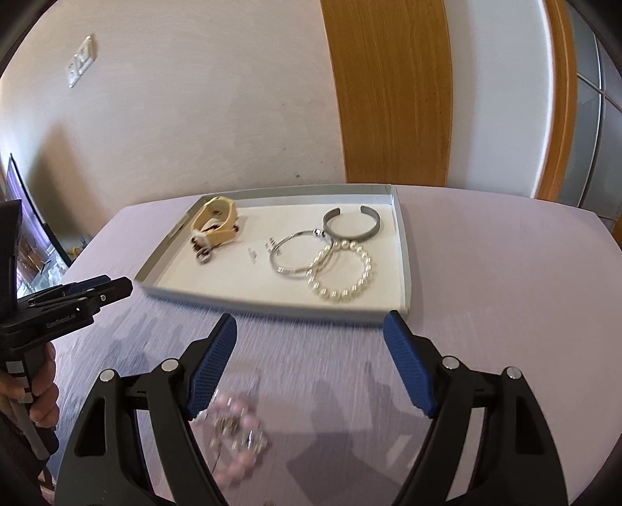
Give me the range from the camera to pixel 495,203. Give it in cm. I'd say 27.6cm.
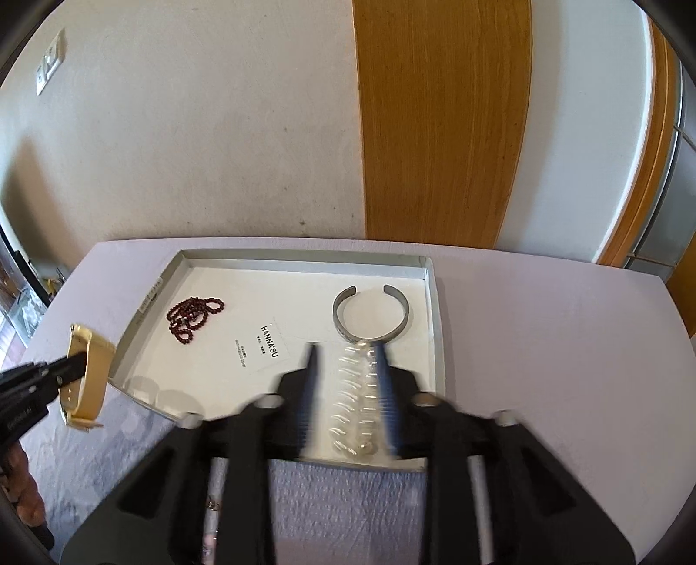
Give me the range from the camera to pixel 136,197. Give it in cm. I'd say 33.8cm.
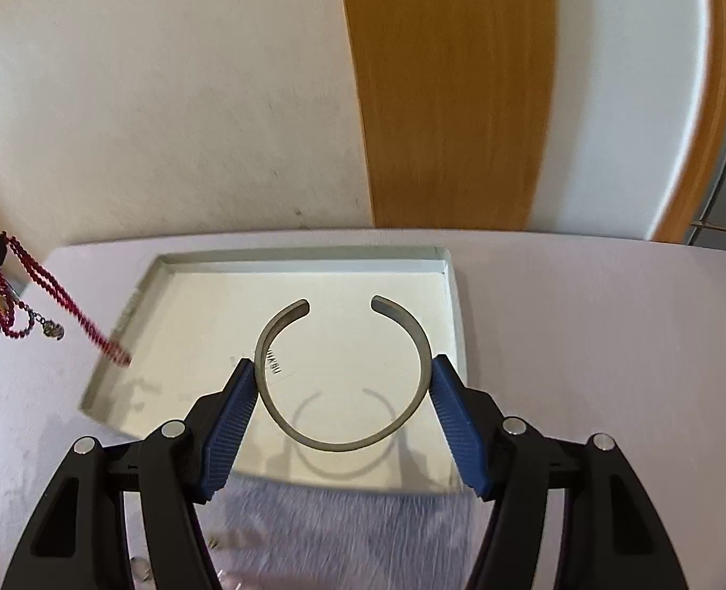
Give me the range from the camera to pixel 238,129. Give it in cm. I'd say 27.3cm.
